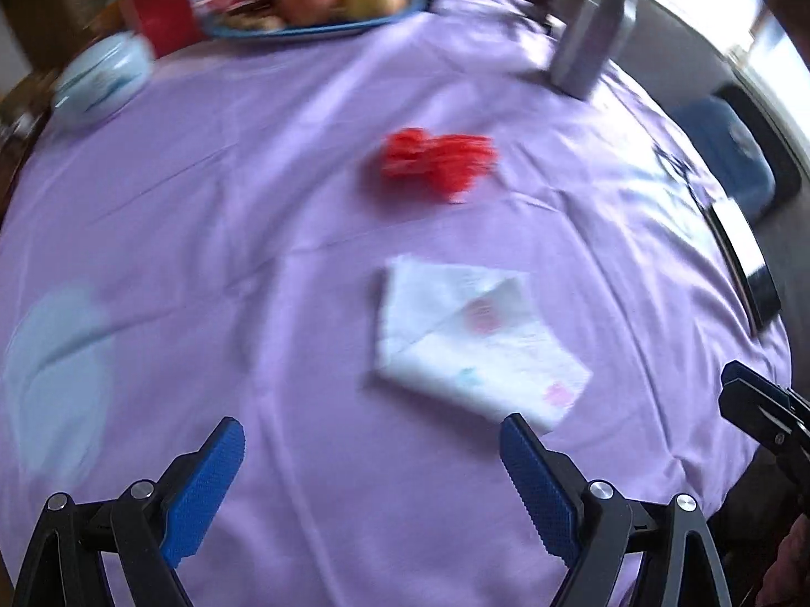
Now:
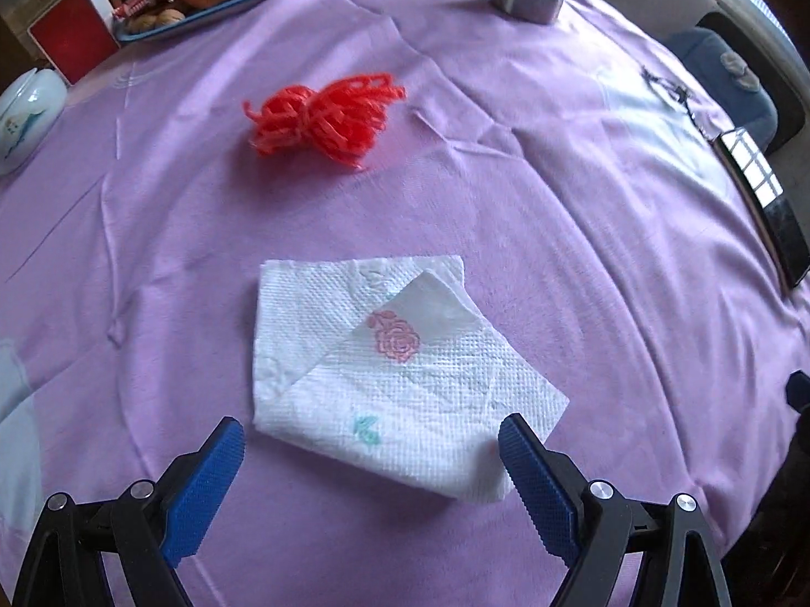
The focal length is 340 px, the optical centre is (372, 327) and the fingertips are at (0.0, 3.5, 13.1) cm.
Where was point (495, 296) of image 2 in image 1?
[542, 303]
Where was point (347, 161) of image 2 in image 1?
[450, 195]
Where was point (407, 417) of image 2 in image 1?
[490, 373]
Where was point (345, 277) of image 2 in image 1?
[448, 275]
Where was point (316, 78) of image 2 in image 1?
[420, 121]
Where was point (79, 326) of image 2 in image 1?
[190, 278]
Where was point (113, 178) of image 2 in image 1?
[237, 158]
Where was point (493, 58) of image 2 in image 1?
[545, 129]
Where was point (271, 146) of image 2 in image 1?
[398, 172]
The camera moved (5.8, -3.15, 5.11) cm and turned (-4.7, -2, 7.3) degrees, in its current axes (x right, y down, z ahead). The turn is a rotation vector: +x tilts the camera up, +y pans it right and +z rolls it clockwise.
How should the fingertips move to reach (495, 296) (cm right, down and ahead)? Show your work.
In image 1: (542, 303)
Lens distortion: too large to triangulate
Depth ~ 13.7 cm
Right of the camera ~ 5.2 cm
Down from the camera ~ -1.3 cm
From the fingertips = (right, down, depth) - fingertips = (5.2, -1.3, 13.7) - (0.0, 3.5, 13.1) = (5.2, -4.8, 0.6) cm
Between the fingers? no
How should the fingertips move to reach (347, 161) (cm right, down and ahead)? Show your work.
In image 1: (450, 195)
Lens distortion: too large to triangulate
Depth ~ 15.2 cm
Right of the camera ~ -1.2 cm
Down from the camera ~ -8.2 cm
From the fingertips = (right, down, depth) - fingertips = (-1.2, -8.2, 15.2) - (0.0, 3.5, 13.1) = (-1.2, -11.7, 2.1) cm
Between the fingers? no
